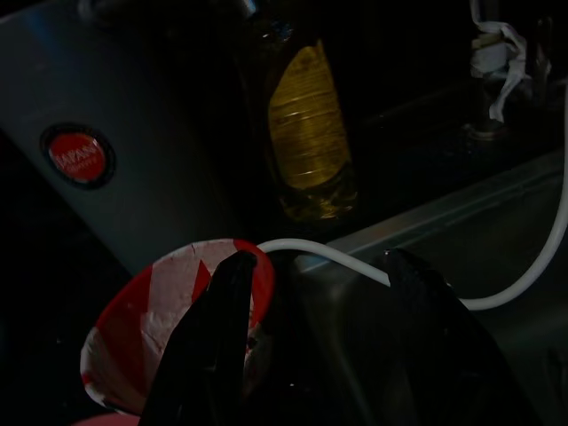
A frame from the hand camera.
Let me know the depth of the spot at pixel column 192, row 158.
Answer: ~300 mm
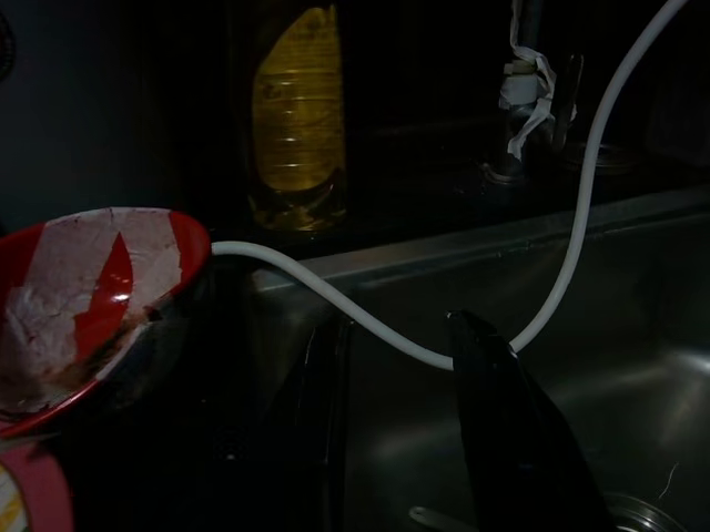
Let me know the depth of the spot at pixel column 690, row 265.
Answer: ~472 mm
